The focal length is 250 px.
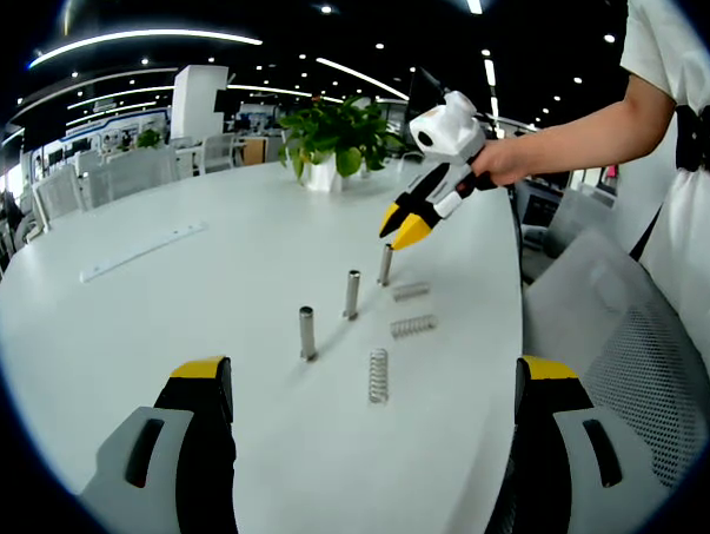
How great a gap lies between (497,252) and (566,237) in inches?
49.33

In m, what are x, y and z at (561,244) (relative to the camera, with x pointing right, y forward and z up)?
(1.318, 1.189, 0.126)

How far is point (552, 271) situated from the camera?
29.4cm

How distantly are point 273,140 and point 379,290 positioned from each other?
4.601m

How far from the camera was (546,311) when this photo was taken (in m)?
0.267

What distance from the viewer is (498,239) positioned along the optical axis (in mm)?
547

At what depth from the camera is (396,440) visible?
0.157 metres

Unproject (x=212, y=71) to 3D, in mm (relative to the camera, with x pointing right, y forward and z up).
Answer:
(-3438, 3719, 4471)

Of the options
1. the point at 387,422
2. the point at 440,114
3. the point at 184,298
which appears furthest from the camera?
the point at 184,298

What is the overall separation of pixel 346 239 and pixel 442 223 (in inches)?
11.08

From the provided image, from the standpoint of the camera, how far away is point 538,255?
1311 mm

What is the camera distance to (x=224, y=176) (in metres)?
0.882

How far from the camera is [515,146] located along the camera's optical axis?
23.0 centimetres

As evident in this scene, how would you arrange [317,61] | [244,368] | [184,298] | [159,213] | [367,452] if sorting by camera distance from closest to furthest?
[367,452]
[244,368]
[184,298]
[159,213]
[317,61]

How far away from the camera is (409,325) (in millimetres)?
267

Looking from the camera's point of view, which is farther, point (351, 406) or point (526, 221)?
point (526, 221)

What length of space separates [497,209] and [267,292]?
0.888m

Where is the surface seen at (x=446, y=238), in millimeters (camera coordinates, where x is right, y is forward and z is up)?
(198, 509, 60)

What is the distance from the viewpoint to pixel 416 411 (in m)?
0.180

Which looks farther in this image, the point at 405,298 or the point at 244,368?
the point at 405,298

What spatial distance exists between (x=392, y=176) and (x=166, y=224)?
96.1cm

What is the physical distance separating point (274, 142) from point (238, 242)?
4.423 meters

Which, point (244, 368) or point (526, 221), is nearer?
point (244, 368)
